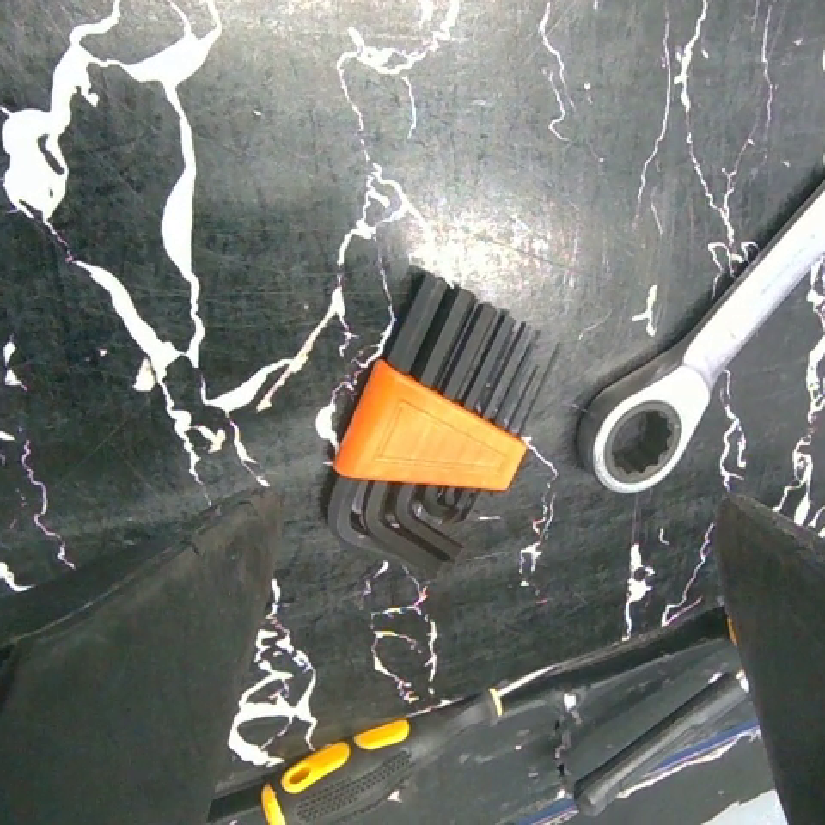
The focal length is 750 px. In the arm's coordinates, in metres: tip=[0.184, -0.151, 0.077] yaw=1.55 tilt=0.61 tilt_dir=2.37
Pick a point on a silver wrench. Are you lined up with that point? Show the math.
Silver wrench: at (770, 293)
Spot straight below the gripper: (406, 408)
Error right in the image: about 0.122 m
Error up in the image: about 0.016 m
Image right, in the arm's axes = (cos(yaw), sin(yaw)) = (cos(1.55), sin(1.55)) = (0.021, 1.000)
Image up, in the arm's axes = (-sin(yaw), cos(yaw)) = (-1.000, 0.021)
Move = error right * image right + error up * image up = 0.122 * (0.021, 1.000) + 0.016 * (-1.000, 0.021) = (-0.013, 0.122) m
New position = tip + move = (0.184, -0.151) + (-0.013, 0.122) = (0.171, -0.029) m
Length of the move = sqrt((-0.013)^2 + 0.122^2) = 0.123 m
Lined up (within 0.02 m)? 0.123 >= 0.02, so no
